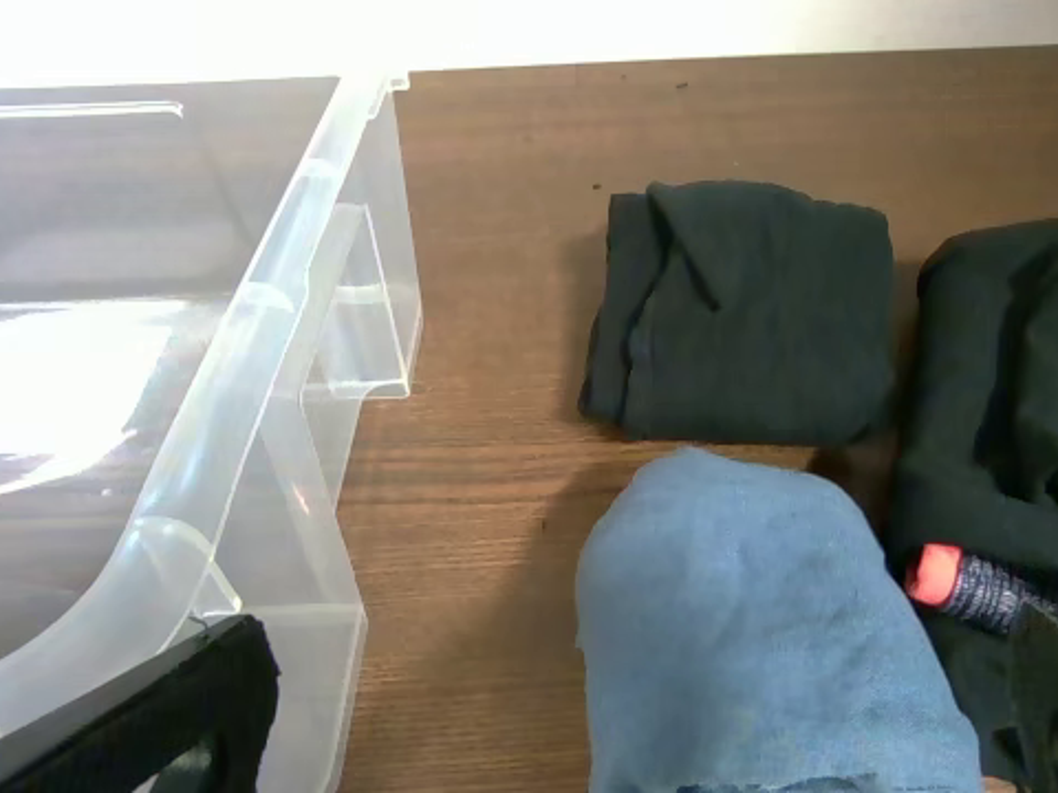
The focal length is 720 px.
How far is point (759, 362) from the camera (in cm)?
27.3
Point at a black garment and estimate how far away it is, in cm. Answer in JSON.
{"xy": [739, 338], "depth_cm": 27.7}
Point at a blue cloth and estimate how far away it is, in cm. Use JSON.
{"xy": [768, 683], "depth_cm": 15.4}
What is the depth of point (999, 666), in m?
0.20
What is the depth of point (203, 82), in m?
0.28
